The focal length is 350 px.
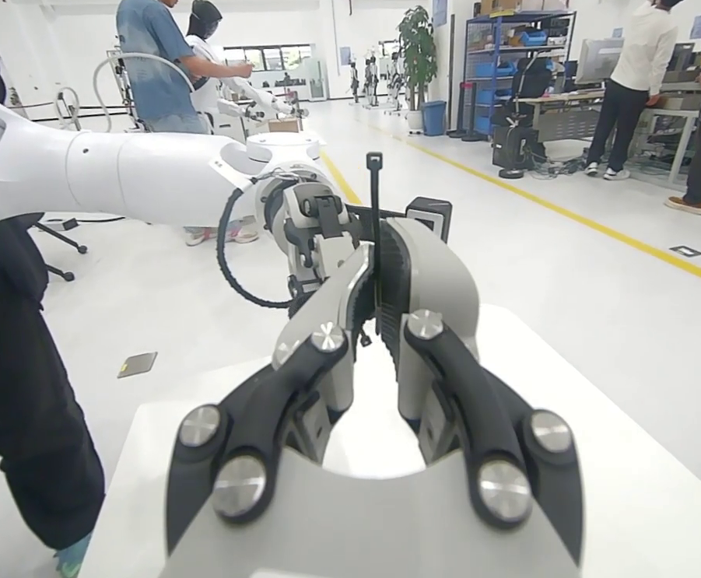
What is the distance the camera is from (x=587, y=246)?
2082mm

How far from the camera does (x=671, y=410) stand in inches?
45.62

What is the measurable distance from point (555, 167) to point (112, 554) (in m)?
4.018

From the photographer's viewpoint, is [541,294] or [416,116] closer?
[541,294]

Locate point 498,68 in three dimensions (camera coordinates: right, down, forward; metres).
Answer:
(1.898, -2.833, 3.941)

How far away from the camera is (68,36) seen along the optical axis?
535.5 cm

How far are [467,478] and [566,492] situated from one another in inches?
0.69

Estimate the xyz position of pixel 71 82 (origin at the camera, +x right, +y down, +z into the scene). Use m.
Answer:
(-4.465, -3.366, 5.515)

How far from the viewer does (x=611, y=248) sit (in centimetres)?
202.7

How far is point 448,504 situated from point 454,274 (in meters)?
0.062

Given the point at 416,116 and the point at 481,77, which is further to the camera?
the point at 416,116

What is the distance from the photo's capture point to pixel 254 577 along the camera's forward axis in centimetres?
5.4

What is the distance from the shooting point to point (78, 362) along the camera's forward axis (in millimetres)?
1656

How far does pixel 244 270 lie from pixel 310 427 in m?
2.221

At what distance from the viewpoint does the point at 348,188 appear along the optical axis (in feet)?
11.033

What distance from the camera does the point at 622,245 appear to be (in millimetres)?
2046

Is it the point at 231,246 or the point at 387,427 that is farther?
the point at 231,246

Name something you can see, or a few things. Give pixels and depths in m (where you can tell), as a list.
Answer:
- black zip tie (375, 224)
- table (624, 449): 0.407 m
